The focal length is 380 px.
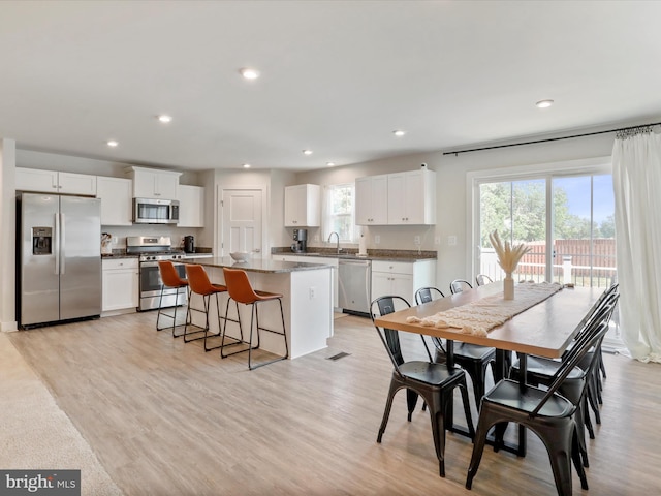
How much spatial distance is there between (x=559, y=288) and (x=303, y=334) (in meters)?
2.47

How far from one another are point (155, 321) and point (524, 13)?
541 cm

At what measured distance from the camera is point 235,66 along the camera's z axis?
2748 mm

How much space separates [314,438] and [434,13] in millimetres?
2571

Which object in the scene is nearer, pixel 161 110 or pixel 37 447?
pixel 37 447

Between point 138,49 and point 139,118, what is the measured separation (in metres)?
1.64

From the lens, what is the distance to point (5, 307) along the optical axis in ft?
16.0

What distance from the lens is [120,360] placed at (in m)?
3.73

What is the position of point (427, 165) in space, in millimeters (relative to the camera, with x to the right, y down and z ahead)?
(1420, -1207, 5555)

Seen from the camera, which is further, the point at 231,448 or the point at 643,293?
the point at 643,293

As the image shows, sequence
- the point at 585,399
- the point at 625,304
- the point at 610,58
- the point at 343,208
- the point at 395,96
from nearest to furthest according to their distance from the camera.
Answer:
the point at 585,399 < the point at 610,58 < the point at 395,96 < the point at 625,304 < the point at 343,208

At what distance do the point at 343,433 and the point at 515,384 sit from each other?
1072 mm

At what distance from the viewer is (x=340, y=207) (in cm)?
681

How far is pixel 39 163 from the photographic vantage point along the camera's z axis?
551cm

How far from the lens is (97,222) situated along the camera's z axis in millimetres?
5473

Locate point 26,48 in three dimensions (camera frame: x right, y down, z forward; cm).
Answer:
(-199, -131, 247)

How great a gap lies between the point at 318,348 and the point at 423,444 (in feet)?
6.48

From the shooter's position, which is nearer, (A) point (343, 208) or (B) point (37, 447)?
(B) point (37, 447)

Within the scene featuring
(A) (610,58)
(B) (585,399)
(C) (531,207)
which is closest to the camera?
(B) (585,399)

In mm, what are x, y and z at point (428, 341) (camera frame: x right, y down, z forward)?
(1158, 1109, 4480)

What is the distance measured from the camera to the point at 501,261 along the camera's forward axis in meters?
2.78

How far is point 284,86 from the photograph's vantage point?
10.2 ft

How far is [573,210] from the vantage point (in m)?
4.47
